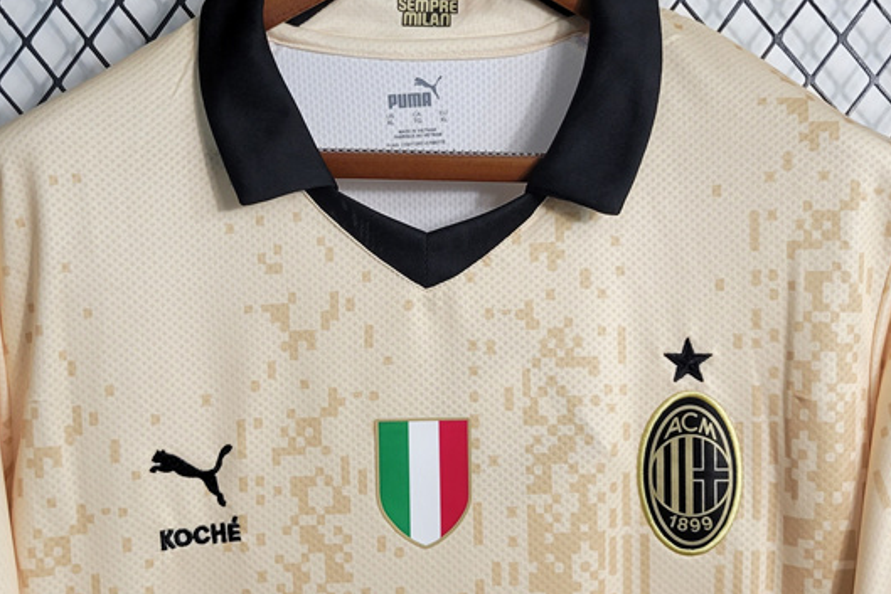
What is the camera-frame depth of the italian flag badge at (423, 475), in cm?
71.0
